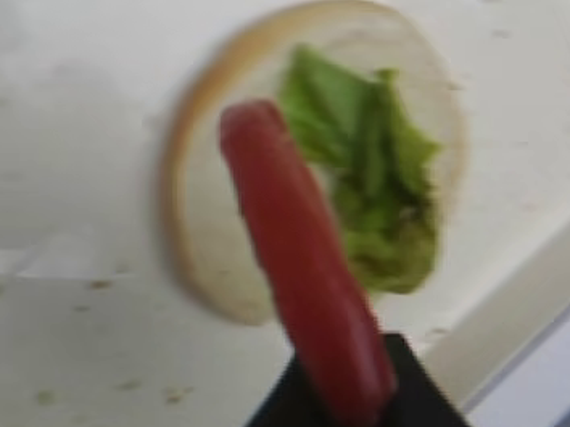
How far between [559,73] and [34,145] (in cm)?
16.4

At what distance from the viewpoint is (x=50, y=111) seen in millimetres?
202

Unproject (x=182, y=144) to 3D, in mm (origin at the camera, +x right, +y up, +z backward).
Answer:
(-26, 18, -203)

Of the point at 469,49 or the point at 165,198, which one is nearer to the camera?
the point at 165,198

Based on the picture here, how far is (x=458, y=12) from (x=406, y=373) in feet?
0.535

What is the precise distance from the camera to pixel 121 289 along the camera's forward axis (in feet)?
0.717

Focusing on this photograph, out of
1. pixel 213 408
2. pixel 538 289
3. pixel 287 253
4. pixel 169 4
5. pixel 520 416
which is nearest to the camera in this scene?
pixel 287 253

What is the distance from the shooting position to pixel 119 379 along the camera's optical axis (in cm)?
22.4

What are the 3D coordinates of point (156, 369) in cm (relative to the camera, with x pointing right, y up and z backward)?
(-3.6, -4.4, -22.7)

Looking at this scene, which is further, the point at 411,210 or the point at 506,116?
the point at 506,116

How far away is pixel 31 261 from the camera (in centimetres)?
20.9

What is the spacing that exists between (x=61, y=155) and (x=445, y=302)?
13.0cm

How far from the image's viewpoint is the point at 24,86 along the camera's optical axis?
19.9 centimetres

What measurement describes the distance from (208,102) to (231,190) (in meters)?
0.024

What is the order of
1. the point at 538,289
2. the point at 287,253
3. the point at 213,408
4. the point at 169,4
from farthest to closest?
the point at 538,289
the point at 213,408
the point at 169,4
the point at 287,253

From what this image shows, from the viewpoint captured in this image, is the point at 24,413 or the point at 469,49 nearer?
the point at 24,413

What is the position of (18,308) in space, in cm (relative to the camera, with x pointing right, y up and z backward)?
(-6.8, -2.4, -21.0)

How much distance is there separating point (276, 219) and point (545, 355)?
22.0 cm

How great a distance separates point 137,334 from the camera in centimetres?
22.3

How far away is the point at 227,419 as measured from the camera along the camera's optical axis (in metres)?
0.239

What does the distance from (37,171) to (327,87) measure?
2.99 inches

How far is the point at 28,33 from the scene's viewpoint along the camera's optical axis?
19.7 centimetres

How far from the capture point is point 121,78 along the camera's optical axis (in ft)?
0.677
